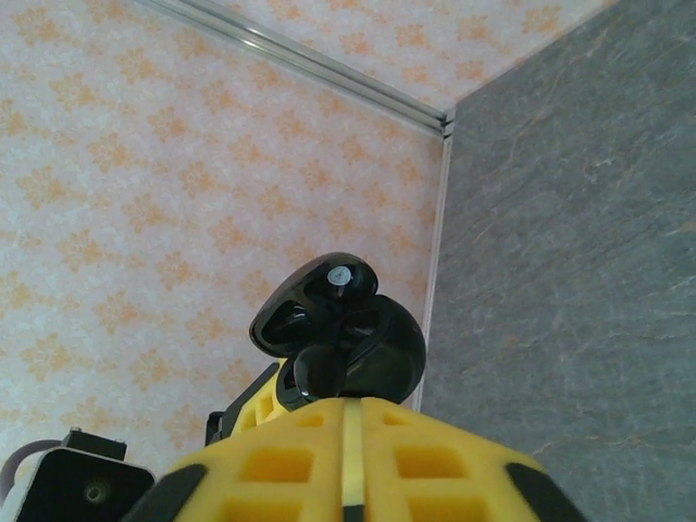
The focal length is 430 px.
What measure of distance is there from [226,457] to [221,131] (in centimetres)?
67.9

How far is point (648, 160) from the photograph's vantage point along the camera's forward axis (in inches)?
17.65

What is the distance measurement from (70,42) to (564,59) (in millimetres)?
690

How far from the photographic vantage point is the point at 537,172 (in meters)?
0.581

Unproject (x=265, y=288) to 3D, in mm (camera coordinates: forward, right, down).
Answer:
(680, -138, 50)

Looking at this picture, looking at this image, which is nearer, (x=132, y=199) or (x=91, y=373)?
(x=91, y=373)

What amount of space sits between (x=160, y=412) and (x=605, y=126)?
0.688 metres

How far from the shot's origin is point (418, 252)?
826 millimetres

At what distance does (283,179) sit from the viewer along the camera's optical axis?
714 millimetres

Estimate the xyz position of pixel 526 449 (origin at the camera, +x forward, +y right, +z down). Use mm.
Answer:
(496, 205, 226)

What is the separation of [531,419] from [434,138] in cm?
57.8

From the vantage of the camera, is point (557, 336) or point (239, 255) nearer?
point (557, 336)

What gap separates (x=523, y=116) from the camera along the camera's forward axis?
630 millimetres

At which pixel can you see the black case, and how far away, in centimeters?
(369, 353), 11.5 centimeters

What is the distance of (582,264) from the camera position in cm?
48.9

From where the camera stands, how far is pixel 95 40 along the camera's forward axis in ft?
1.982

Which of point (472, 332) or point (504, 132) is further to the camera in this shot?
point (504, 132)

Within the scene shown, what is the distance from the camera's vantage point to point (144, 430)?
57.9 cm
